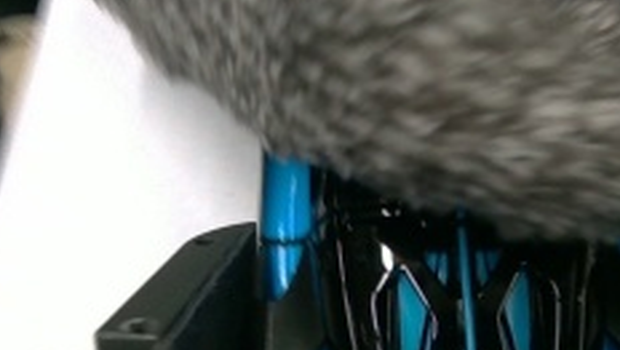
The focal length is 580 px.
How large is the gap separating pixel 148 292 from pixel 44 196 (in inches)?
2.78

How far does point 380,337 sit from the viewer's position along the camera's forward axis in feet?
0.235

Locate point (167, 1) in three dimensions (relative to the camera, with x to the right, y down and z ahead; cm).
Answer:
(-1.9, -2.4, 8.5)

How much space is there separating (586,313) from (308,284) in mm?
36

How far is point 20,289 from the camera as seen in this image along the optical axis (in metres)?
0.122

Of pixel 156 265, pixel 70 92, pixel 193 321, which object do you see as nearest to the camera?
pixel 193 321

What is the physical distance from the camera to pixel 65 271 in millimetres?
122

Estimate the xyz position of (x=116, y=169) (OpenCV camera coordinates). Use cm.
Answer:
(-4.1, -0.1, 13.2)

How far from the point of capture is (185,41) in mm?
83

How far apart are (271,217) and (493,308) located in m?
0.032

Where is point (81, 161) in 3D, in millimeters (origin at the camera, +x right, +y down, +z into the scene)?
(-49, -3, 134)

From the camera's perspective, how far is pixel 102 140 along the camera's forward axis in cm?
13.6

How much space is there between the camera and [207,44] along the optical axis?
80mm

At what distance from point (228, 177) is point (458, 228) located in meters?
0.064

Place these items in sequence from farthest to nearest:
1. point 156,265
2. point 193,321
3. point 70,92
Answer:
1. point 70,92
2. point 156,265
3. point 193,321

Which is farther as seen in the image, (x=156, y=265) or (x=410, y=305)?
(x=156, y=265)

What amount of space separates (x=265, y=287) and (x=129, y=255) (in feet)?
0.172

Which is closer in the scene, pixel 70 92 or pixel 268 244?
pixel 268 244

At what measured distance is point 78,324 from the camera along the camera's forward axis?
0.382ft

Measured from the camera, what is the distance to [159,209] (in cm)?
12.5

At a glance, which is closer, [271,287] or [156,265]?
[271,287]

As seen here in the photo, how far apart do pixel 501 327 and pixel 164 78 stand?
0.330 ft

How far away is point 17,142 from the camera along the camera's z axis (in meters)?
0.140
